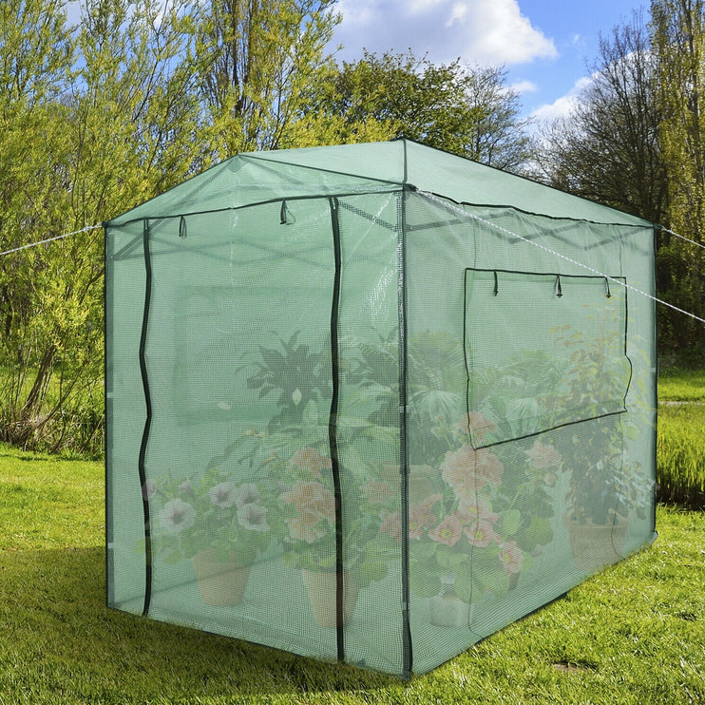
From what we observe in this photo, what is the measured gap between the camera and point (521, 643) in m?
3.03

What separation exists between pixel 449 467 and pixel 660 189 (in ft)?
54.9

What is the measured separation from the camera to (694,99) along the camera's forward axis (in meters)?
15.5

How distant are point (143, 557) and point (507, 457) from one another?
154 centimetres

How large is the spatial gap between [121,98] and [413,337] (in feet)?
19.7

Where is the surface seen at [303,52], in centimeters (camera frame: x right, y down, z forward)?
(-48, -296, 799)

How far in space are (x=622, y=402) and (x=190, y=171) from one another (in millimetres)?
5532

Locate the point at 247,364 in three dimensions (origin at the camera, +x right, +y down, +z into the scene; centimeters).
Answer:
(-40, 5, 307)

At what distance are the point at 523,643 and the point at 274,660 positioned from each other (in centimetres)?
93

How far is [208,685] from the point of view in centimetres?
269

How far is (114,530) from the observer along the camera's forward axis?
3.36 m

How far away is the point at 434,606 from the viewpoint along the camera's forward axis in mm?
2815

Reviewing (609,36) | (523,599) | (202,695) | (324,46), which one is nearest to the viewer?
(202,695)

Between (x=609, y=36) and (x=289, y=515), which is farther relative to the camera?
(x=609, y=36)

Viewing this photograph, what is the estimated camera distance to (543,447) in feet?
11.5

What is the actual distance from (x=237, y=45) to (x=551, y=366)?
29.5 ft

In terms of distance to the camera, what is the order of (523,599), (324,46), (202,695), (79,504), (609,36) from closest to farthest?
(202,695)
(523,599)
(79,504)
(324,46)
(609,36)

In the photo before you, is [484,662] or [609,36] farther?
[609,36]

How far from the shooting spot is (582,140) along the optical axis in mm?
19202

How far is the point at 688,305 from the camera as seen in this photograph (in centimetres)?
1547

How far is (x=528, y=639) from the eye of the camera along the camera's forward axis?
3.07 metres

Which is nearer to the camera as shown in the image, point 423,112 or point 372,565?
point 372,565

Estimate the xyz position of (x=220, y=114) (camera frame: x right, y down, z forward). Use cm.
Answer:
(-128, -231, 785)
